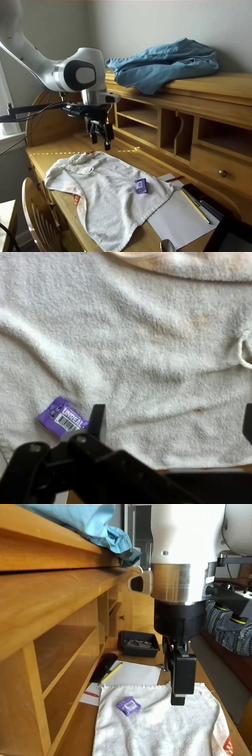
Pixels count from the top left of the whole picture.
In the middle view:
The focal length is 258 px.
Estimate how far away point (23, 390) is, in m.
0.353
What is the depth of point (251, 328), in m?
0.305
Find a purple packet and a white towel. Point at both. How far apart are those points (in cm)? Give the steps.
Purple packet: pixel (59, 417), depth ≈ 34.6 cm
White towel: pixel (148, 368), depth ≈ 33.0 cm
Offset in the image plane ≈ 13.4 cm
Depth offset = 34.6 - 33.0 = 1.6 cm
Distance = √(offset in the image plane² + depth offset²) = √(13.4² + 1.6²) = 13.5 cm
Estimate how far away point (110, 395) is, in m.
0.347
